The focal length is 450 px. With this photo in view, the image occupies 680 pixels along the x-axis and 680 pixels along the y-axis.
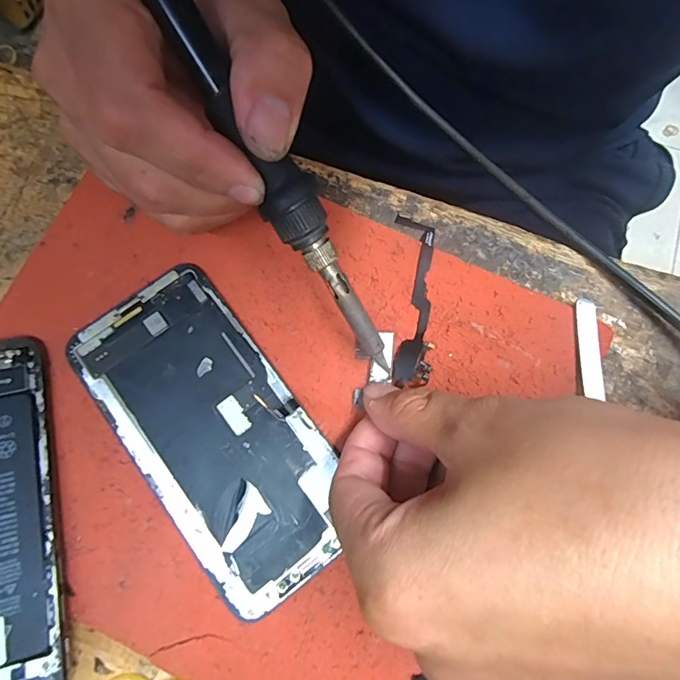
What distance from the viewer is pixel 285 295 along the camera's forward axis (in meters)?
0.204

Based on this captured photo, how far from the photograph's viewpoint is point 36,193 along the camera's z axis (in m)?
0.218

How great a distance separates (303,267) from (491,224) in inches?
3.73

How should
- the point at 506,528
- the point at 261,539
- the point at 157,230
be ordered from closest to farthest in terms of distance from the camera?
the point at 506,528, the point at 261,539, the point at 157,230

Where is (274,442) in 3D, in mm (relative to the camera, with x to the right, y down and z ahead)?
(-27, 43, 187)

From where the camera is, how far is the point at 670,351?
0.205 m

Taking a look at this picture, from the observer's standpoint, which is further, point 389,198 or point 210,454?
point 389,198

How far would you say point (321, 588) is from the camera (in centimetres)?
17.8

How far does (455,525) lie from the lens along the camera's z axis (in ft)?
0.355

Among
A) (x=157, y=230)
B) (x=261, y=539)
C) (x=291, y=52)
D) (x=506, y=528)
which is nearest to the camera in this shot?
(x=506, y=528)

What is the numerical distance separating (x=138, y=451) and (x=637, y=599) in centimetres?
17.2

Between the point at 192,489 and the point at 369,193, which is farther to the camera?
the point at 369,193

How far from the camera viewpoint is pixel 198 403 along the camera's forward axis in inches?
7.50

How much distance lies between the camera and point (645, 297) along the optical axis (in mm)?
212

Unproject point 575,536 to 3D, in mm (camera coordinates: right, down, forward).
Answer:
(49, 41, 93)

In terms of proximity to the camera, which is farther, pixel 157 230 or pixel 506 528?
pixel 157 230

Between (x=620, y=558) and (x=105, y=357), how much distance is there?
0.631 ft

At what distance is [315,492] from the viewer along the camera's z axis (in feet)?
0.602

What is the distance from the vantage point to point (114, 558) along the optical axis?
17.8 centimetres

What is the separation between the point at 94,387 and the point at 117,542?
0.210 feet

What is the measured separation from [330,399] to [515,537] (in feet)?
0.350

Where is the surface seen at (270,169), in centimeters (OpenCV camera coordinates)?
(-2.3, -5.7, 15.0)

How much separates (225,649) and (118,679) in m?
0.045
